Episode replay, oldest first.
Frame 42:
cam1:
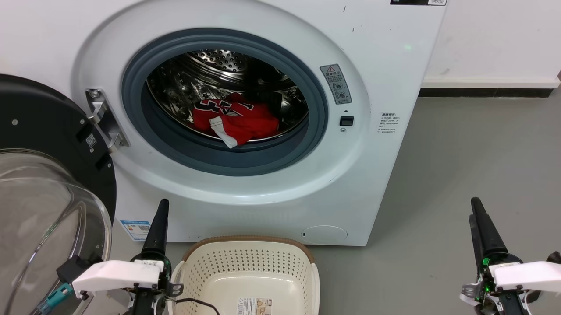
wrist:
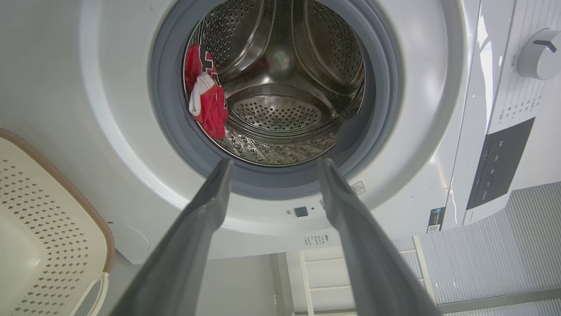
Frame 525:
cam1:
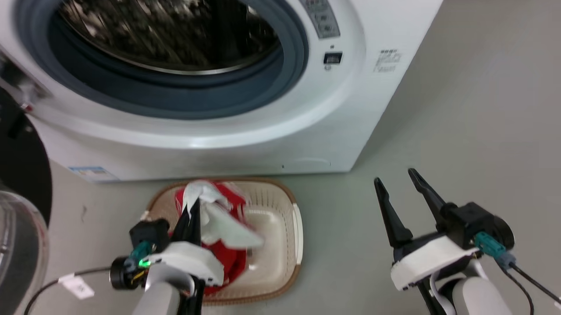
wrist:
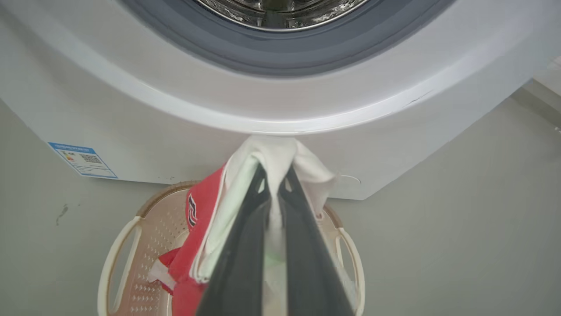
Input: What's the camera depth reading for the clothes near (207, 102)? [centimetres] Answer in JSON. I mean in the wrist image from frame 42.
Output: {"result_cm": 41.1}
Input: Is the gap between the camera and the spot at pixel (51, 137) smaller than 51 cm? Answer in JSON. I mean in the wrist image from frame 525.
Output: {"result": true}
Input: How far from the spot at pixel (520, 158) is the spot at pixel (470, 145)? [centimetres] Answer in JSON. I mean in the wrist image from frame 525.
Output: {"result_cm": 23.9}
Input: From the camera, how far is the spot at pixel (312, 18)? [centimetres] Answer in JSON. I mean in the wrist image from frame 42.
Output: {"result_cm": 56.8}
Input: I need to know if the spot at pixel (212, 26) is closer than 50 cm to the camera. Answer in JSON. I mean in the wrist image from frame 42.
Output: {"result": false}
